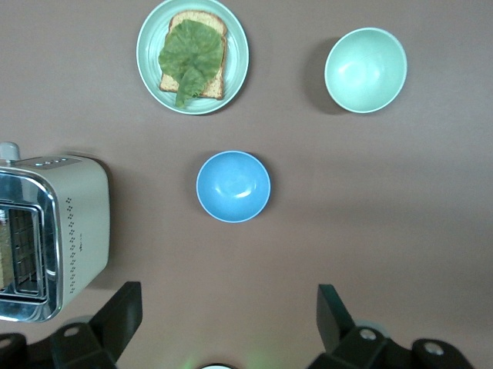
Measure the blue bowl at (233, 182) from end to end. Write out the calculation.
Real size: about 13.6 cm
Edge pixels: (196, 186), (269, 186)
Size in the image = 269 - 196 = 73 px
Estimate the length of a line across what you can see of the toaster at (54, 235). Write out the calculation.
Real size: about 27.0 cm
Edge pixels: (54, 156), (54, 316)
Size in the image = 316 - 156 = 160 px
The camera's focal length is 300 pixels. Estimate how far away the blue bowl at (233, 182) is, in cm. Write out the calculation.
Depth = focal length * real size / size in the image = 300 * 13.6 / 73 = 55.9 cm
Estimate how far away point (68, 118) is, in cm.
57.7
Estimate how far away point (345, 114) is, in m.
0.56
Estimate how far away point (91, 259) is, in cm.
54.6
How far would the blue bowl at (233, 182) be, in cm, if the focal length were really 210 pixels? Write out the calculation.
Depth = focal length * real size / size in the image = 210 * 13.6 / 73 = 39.1 cm
